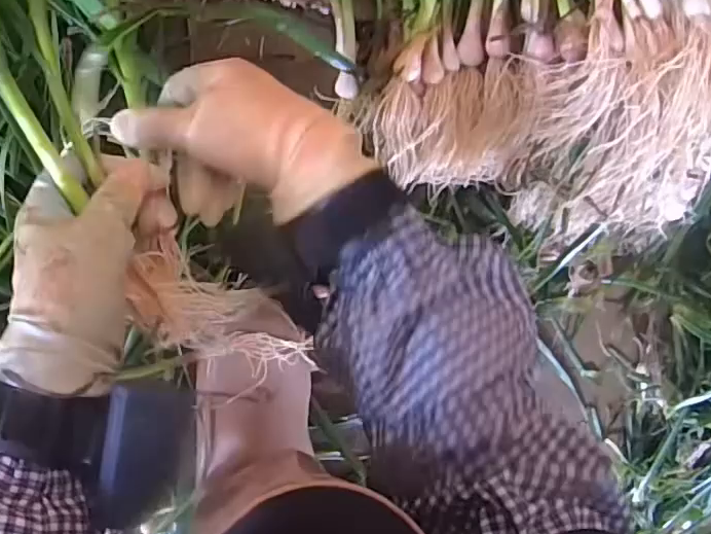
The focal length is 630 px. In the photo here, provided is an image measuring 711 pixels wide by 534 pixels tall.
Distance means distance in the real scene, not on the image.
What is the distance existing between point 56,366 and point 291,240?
13.7 centimetres

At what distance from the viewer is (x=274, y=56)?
1.469ft

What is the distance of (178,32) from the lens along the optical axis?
421mm

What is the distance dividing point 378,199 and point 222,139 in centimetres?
8.4

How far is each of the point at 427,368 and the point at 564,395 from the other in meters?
0.408

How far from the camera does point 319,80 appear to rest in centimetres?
45.2

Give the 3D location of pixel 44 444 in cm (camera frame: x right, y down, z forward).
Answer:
(-13.2, 7.9, 24.4)

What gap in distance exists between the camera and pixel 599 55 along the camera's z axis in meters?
0.344

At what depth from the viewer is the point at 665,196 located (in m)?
0.426

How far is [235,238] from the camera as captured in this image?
33.4 cm

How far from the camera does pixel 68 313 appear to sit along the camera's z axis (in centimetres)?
25.2

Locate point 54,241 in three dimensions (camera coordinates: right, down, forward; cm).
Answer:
(-13.2, -1.2, 25.8)

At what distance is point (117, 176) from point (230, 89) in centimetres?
7.6

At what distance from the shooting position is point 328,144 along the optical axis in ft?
1.009

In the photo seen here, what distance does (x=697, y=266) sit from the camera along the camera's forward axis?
628 millimetres

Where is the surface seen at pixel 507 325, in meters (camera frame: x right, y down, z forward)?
(0.078, 0.029, 0.314)
